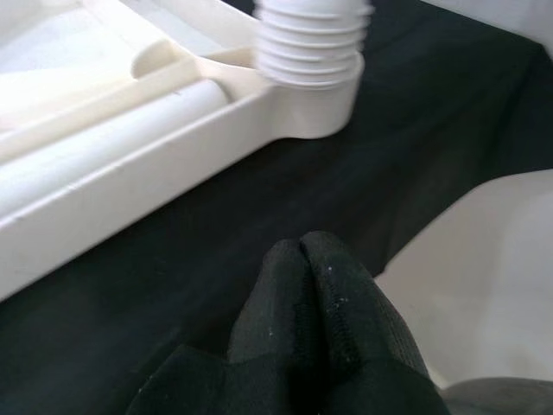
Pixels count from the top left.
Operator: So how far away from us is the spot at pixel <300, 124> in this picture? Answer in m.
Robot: 0.239 meters
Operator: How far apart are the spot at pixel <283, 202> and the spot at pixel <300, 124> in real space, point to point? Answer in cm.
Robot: 6.0 centimeters
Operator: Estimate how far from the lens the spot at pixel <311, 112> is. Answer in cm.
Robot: 23.2 centimeters
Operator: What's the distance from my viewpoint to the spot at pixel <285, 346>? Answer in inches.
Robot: 2.4 inches
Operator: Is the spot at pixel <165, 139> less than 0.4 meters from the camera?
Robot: Yes
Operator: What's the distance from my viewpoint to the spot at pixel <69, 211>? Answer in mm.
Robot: 162 millimeters
